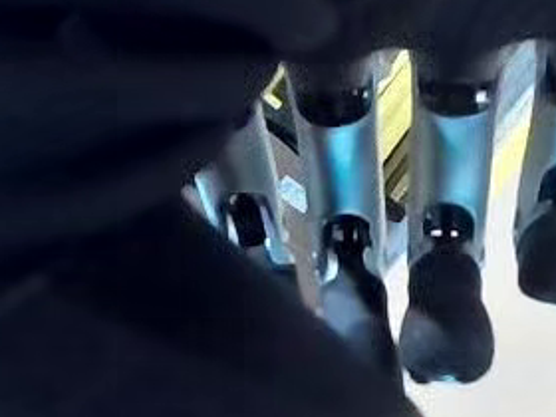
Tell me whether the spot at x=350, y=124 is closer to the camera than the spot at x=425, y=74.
No.
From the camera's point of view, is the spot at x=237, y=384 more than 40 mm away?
Yes.
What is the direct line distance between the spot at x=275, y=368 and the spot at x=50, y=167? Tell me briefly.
~34 mm
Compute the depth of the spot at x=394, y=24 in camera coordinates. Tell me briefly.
I'd say 77 mm.
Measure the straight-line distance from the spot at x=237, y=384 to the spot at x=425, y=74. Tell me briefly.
About 51 mm, straight-line.
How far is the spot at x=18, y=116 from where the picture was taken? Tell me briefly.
Roughly 60 mm.
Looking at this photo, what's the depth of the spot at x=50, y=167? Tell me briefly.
Looks like 66 mm.
